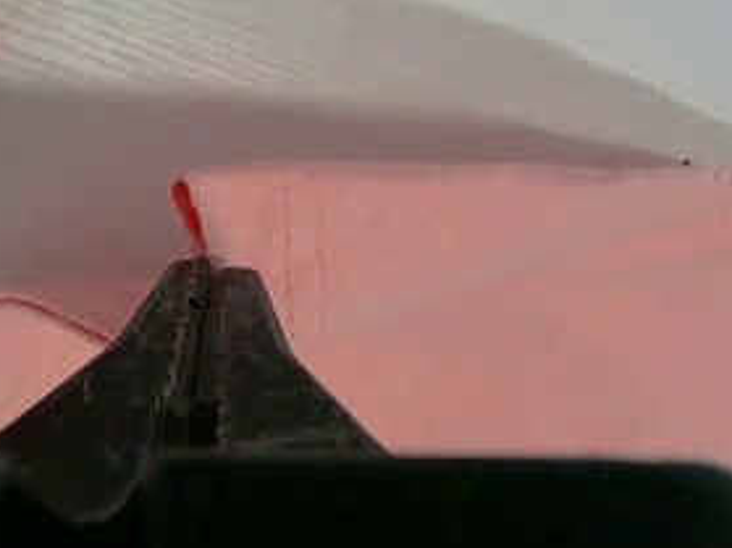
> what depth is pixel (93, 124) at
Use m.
0.231 m
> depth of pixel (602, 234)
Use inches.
12.6 in
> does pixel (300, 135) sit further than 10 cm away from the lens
yes
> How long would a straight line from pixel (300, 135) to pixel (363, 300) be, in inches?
1.9 in
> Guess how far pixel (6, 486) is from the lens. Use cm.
4.2 cm
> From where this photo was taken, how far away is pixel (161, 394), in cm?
9.5 cm
